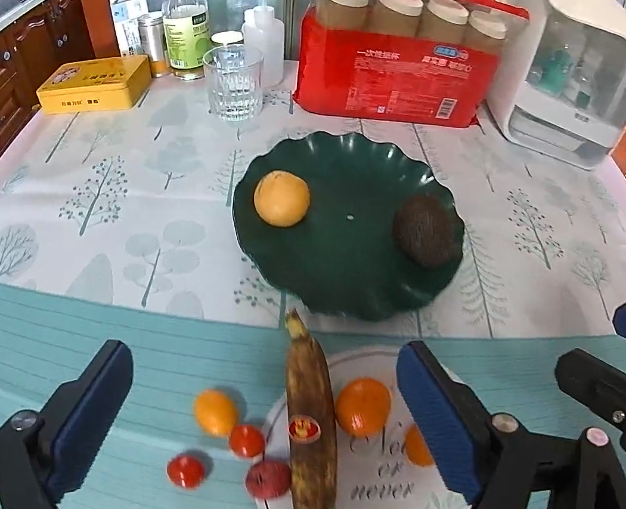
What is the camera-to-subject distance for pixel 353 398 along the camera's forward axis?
0.252 m

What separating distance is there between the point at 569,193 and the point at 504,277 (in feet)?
0.840

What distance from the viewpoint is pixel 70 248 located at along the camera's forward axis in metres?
0.332

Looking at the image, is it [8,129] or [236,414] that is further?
[8,129]

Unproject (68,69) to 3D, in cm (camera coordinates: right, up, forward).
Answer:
(-41.2, 32.5, 47.2)

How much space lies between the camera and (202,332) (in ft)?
0.999

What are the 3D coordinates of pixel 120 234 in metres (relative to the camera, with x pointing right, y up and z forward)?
(-0.204, 0.021, 0.351)

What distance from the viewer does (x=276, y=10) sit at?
1.823ft

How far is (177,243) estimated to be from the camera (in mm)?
354

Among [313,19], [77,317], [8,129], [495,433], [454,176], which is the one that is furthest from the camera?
[8,129]

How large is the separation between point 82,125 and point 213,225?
30.8 centimetres

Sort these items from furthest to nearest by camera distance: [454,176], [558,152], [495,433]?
[558,152], [454,176], [495,433]

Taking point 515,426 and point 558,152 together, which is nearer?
point 515,426

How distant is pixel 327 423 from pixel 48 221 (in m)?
0.373

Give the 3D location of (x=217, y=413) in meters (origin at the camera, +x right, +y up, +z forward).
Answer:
(-0.067, -0.117, 0.244)

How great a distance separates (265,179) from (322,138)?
4.95 inches

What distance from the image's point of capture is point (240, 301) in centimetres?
32.7

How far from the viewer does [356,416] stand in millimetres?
246

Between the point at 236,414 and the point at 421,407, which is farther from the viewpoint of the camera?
the point at 236,414

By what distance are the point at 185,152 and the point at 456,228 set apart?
13.24 inches

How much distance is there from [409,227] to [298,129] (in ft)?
0.762

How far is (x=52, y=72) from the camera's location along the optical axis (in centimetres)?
128.0

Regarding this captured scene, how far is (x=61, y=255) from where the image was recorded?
32.6cm
